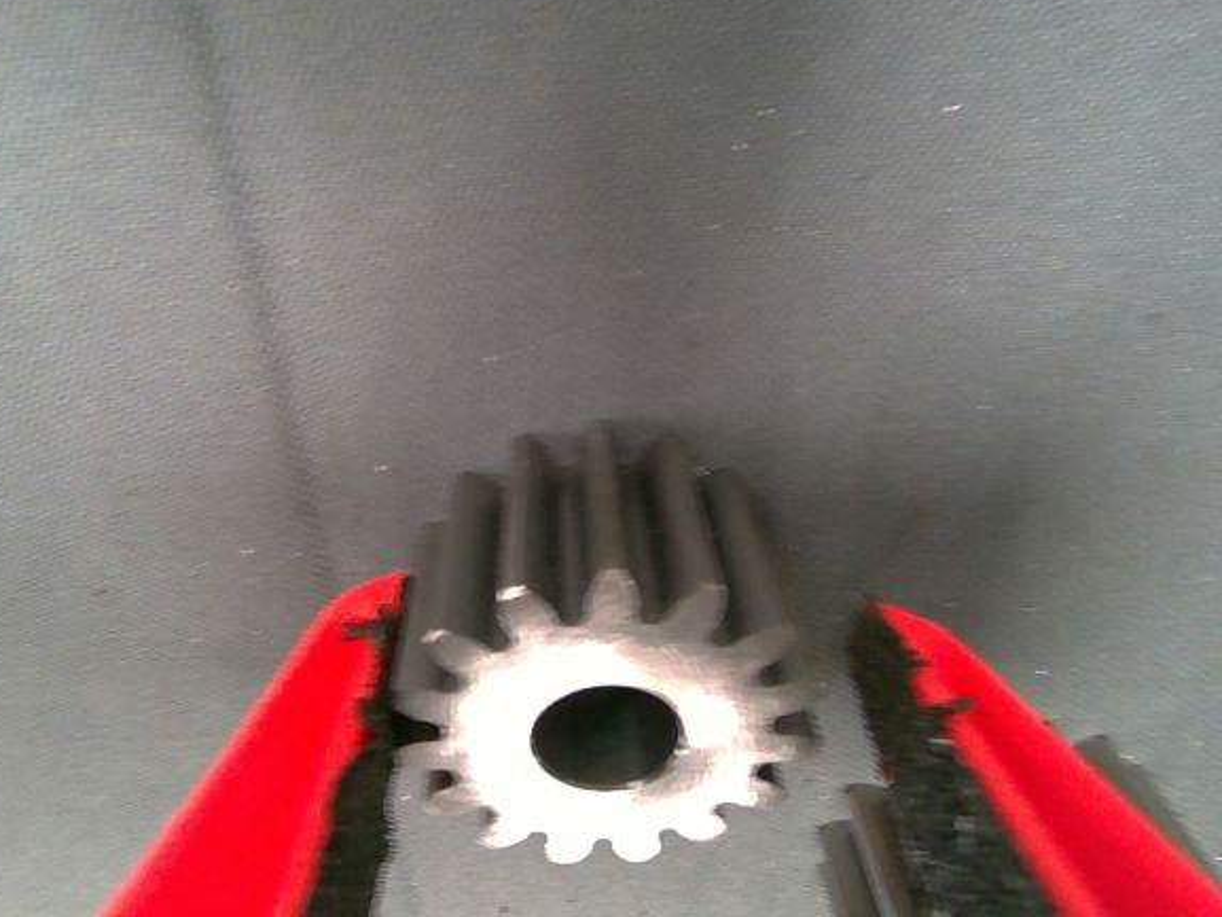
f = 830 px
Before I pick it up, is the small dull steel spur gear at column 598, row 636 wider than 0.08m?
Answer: No
